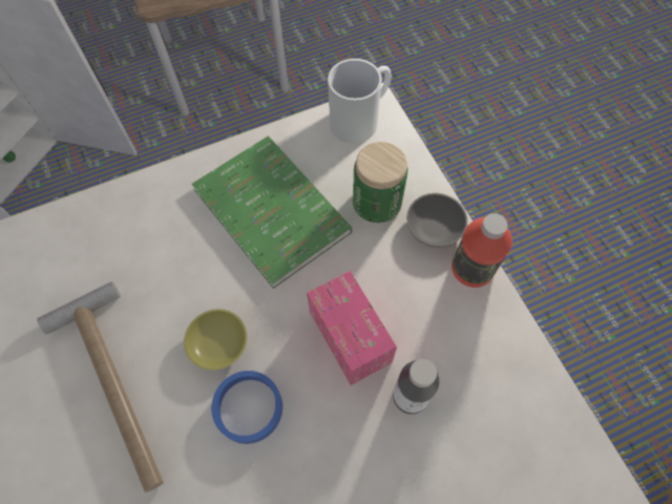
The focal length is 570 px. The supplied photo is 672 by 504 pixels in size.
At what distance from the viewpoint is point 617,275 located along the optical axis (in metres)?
1.818

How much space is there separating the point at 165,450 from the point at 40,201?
150.8 cm

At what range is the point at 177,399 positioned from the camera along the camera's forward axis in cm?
77.3

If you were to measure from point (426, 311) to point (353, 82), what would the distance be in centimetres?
39.1

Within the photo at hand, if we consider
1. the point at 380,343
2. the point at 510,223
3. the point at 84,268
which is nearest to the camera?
the point at 380,343

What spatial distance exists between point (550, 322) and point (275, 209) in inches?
46.72

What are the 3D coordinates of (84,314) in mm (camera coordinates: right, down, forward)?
(-352, 87, 801)

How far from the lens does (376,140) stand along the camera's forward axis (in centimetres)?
95.4

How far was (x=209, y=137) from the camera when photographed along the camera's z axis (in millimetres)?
2065

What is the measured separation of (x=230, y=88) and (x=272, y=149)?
4.418 feet

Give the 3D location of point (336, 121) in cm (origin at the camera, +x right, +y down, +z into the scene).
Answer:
(0.1, -21.0, 91.7)

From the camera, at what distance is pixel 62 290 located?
84.3 cm

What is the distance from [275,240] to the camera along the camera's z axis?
855 mm

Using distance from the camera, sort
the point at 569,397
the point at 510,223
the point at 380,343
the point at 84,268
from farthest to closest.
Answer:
the point at 510,223 > the point at 84,268 > the point at 569,397 > the point at 380,343

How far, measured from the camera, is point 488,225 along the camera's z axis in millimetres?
728

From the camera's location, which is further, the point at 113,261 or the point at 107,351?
the point at 113,261

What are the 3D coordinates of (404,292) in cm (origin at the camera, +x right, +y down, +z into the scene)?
(10.1, 5.9, 83.7)

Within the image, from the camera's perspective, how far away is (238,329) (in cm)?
80.4

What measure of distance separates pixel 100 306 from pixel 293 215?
1.008 ft

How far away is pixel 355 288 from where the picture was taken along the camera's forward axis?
2.480ft

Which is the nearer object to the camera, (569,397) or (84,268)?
(569,397)

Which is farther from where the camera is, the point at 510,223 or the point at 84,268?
the point at 510,223

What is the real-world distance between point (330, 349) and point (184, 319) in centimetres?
21.4
